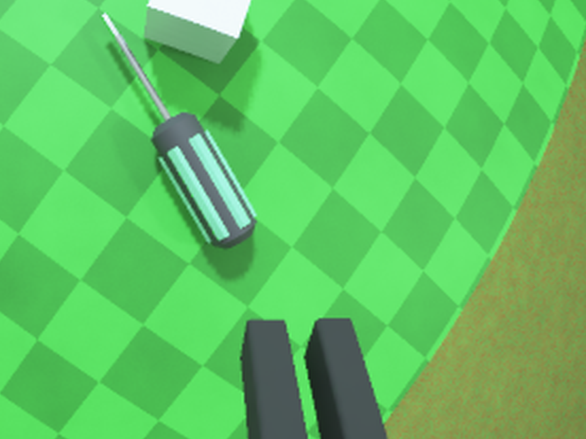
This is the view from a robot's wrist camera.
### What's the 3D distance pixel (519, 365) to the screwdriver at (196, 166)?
The actual distance between pixel (519, 365) and the screwdriver at (196, 166) is close to 164.4cm.

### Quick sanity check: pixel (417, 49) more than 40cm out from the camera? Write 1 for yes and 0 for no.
0

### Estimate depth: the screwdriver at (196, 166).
Looking through the camera, the screwdriver at (196, 166) is about 16.0cm away.

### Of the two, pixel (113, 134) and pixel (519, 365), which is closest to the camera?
In this photo, of pixel (113, 134) and pixel (519, 365), the one closer to the camera is pixel (113, 134).

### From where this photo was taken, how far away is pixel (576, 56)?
The distance between the camera and pixel (576, 56) comes out to 25.7cm.

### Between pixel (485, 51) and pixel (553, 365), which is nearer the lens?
Looking at pixel (553, 365) and pixel (485, 51), what sits nearer the lens is pixel (485, 51).

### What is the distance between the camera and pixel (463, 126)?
The scene depth at pixel (463, 126) is 22.3cm.

